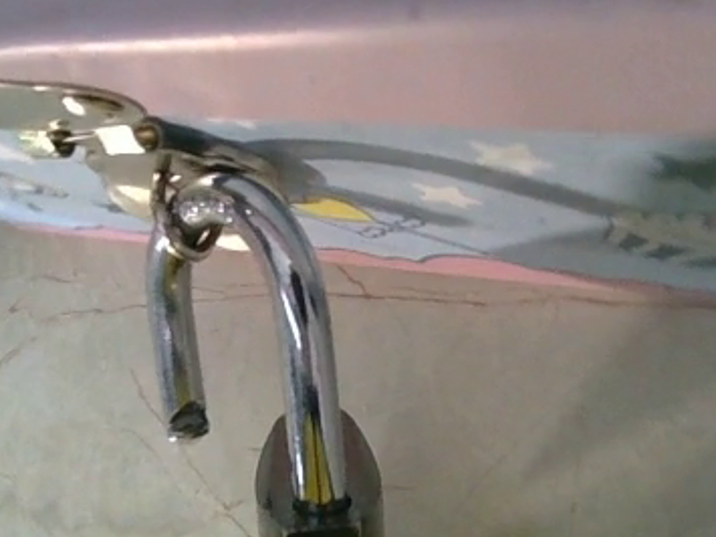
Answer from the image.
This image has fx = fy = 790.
Operator: Where in the image can you see the padlock?
Robot: (321,491)
Operator: From the camera, how far is the surface at (472,362)? Use a full sentence.
Robot: The surface at (472,362) has a depth from the camera of 11.0cm.
